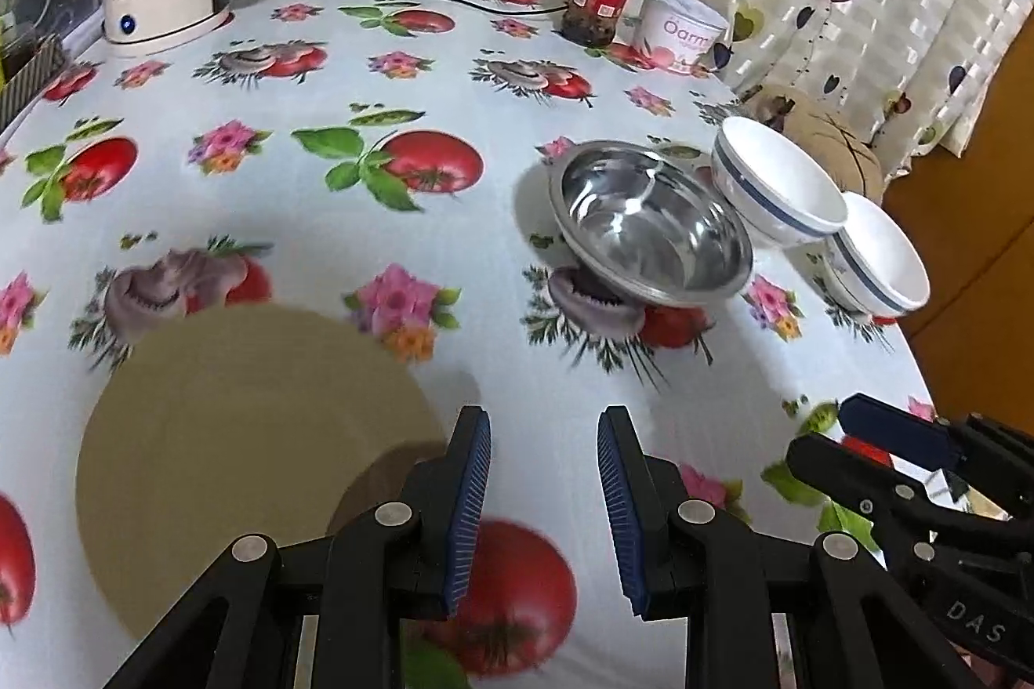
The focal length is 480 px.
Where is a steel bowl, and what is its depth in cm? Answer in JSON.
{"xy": [633, 213], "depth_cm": 30.3}
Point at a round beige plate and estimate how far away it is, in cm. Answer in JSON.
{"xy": [241, 418], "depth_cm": 15.3}
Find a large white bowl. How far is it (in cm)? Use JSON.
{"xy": [785, 178], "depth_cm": 33.4}
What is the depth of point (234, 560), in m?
0.06
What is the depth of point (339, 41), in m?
0.37
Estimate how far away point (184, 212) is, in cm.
21.9
